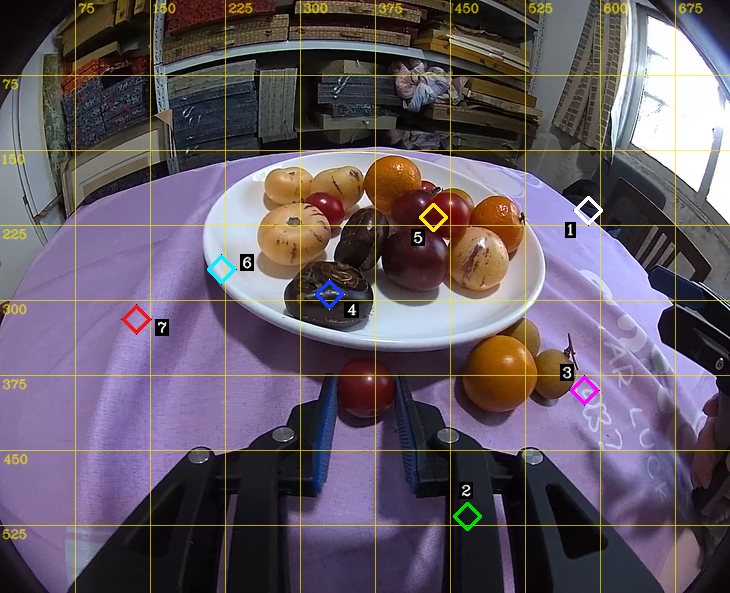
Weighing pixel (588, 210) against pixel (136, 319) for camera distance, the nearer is pixel (136, 319).
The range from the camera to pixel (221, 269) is 13.7 centimetres.
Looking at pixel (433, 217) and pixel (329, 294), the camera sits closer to pixel (329, 294).
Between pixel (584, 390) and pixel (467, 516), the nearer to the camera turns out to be pixel (467, 516).
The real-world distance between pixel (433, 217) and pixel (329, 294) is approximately 8.4 centimetres.
